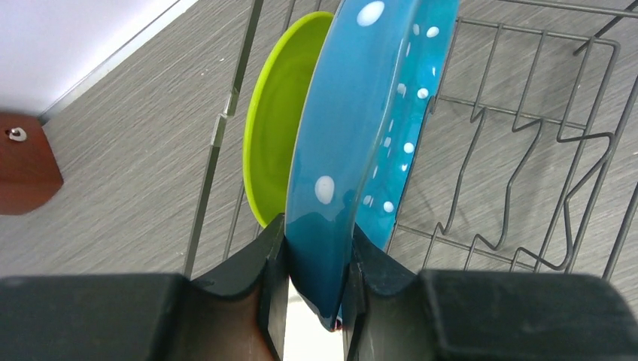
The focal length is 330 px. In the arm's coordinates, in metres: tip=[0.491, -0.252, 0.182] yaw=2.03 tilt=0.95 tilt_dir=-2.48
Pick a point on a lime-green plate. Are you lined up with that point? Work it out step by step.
Lime-green plate: pixel (277, 99)
Where the gripper would land if lowered straight down: (360, 209)
Gap right in the picture ≈ -0.035 m
Gap up in the picture ≈ 0.073 m
Picture right, in the arm's axes = (cos(yaw), sin(yaw)) = (cos(2.03), sin(2.03)) = (-0.443, 0.896)
Picture up, in the arm's axes = (-sin(yaw), cos(yaw)) = (-0.896, -0.443)
Move = gap right · picture right + gap up · picture up = -0.035 · (-0.443, 0.896) + 0.073 · (-0.896, -0.443) = (-0.050, -0.064) m
Goal = tip + move = (0.491, -0.252) + (-0.050, -0.064) = (0.441, -0.316) m
Length of the move = √((-0.050)² + (-0.064)²) = 0.081 m
Lined up (within 0.02 m)? 0.081 ≥ 0.02, so no
